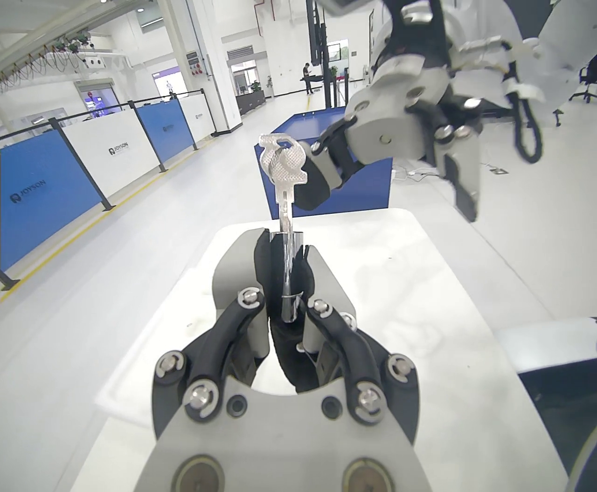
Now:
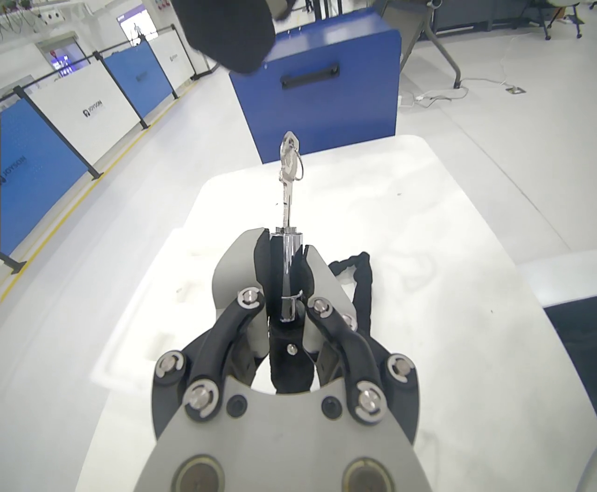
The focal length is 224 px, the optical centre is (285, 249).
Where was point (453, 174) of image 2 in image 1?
[442, 242]
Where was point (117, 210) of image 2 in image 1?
[122, 242]
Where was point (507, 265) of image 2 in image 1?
[481, 327]
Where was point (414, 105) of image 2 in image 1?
[407, 179]
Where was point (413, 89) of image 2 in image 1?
[406, 165]
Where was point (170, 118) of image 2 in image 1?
[188, 166]
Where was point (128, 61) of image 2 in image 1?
[158, 113]
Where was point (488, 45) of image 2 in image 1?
hidden
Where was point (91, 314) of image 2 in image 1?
[75, 344]
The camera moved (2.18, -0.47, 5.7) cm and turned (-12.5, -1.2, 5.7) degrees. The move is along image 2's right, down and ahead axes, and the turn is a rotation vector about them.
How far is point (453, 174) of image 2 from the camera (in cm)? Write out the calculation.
Match in image 1: (442, 242)
Lens distortion: too large to triangulate
Estimated depth ≈ 124.5 cm
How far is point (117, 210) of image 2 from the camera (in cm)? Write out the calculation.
Match in image 1: (122, 242)
Lens distortion: small
Corrected for the turn = (122, 242) rotated by (12.5, 1.2, -5.7) degrees = (123, 209)
Shift in x = 123 - 117 = 6 px, too small to triangulate
Estimated depth ≈ 203.5 cm
